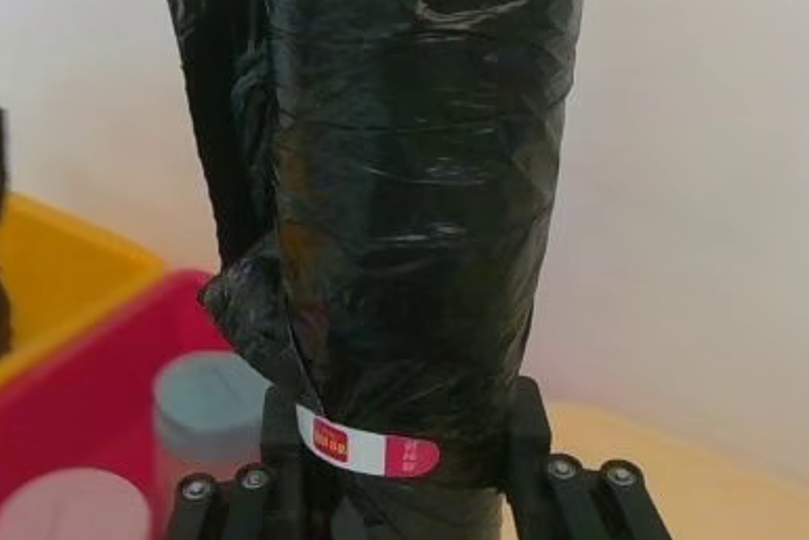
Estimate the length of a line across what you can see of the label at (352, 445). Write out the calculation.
Real span ≈ 2.4 cm
Opposite edges: (301, 431), (432, 468)
Span in the image = √((432 - 301)² + (468 - 431)²) = 136 px
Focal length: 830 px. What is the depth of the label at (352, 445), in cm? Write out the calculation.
Depth = focal length · real span / span in the image = 830 · 2.4 / 136 = 14.6 cm
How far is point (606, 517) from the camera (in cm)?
14.2
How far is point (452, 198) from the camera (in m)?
0.12
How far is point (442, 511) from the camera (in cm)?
14.8
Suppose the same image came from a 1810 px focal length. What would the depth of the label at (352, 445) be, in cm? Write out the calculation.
Depth = focal length · real span / span in the image = 1810 · 2.4 / 136 = 31.9 cm
